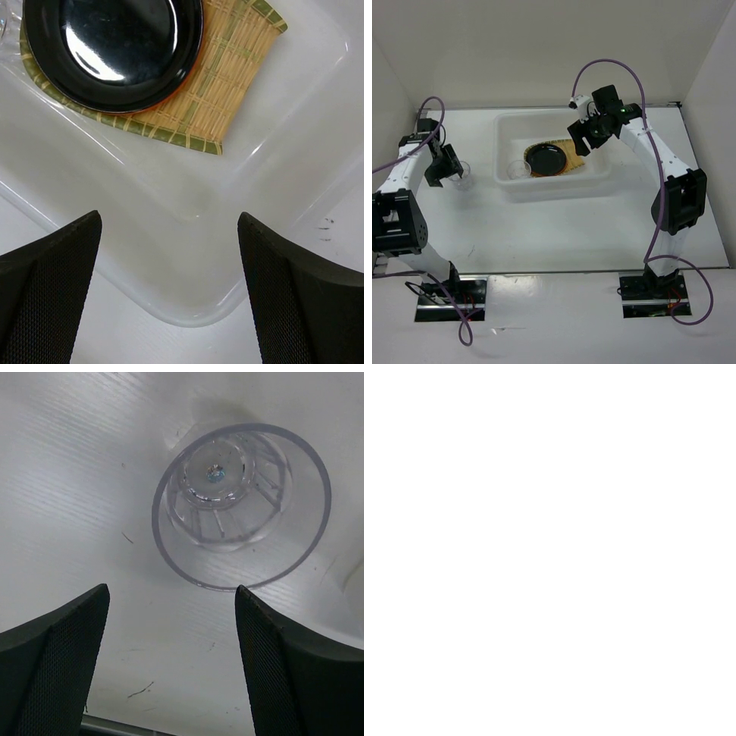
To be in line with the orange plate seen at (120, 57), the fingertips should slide 0.047 metres left.
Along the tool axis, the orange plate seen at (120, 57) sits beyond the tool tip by 0.164 metres.
